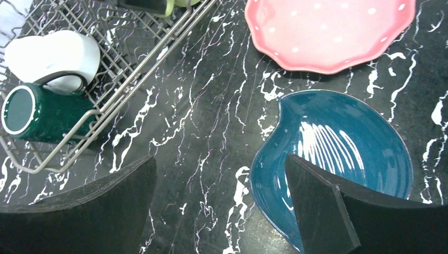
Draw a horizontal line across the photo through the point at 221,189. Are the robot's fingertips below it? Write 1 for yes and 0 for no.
0.
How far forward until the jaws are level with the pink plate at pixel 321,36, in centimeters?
Around 19.0 cm forward.
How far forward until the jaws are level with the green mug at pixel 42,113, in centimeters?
Around 13.6 cm forward.
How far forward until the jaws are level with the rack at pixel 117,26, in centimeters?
Around 32.1 cm forward.
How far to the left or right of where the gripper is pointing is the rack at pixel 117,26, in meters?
I'd say 0.179 m left.
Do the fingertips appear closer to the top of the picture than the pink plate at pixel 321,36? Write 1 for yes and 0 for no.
0.
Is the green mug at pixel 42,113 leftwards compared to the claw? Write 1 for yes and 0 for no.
1
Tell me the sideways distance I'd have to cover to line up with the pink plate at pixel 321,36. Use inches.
5.2 in right, roughly.
